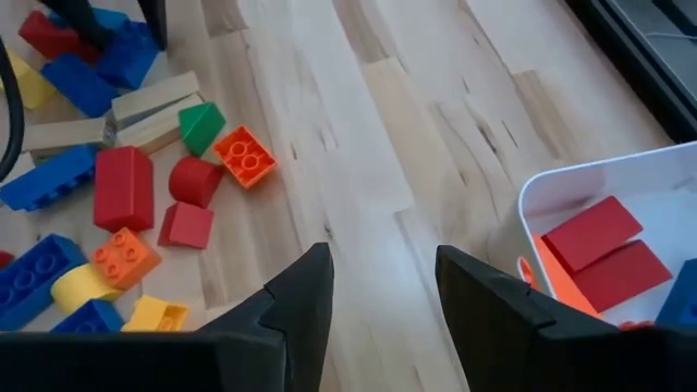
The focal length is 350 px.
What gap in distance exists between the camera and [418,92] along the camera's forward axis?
324 mm

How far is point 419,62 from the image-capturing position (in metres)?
0.337

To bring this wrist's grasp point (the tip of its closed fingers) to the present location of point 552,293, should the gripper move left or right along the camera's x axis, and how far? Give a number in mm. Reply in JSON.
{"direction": "right", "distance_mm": 88}

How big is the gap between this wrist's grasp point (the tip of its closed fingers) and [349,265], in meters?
0.162

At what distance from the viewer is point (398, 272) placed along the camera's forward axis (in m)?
0.264

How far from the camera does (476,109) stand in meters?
0.315

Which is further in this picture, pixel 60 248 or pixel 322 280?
pixel 60 248

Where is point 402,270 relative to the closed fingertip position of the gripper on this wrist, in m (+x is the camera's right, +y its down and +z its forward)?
(0.025, 0.035, 0.155)

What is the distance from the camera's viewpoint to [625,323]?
23.8 cm

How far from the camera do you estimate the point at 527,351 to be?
6.1 centimetres

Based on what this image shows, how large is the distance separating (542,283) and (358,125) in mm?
192

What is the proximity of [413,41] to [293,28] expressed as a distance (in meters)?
0.121

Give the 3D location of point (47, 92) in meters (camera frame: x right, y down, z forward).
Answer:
(-0.286, -0.099, 0.329)

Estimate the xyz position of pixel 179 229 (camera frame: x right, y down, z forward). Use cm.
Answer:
(-13.0, 2.3, 26.3)

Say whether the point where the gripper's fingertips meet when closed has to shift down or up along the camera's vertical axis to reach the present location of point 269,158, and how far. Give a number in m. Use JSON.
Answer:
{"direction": "up", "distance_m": 0.050}

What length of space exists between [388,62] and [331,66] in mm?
54

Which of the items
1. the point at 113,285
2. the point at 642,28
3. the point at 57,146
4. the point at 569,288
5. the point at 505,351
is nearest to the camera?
the point at 505,351

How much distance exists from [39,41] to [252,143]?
0.787 feet

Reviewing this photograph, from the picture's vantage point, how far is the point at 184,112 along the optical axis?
0.287m

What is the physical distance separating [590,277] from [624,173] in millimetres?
72

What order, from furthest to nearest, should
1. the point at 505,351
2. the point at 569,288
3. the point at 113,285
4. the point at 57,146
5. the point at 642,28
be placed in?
the point at 642,28 > the point at 57,146 > the point at 113,285 > the point at 569,288 > the point at 505,351

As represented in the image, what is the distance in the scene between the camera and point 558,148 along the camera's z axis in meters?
0.299

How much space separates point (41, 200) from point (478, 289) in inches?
13.00

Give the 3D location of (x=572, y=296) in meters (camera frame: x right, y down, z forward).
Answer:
(0.135, 0.061, 0.219)

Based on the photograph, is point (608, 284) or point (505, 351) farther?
point (608, 284)

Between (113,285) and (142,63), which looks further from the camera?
(142,63)

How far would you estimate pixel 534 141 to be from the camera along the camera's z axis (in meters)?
0.302
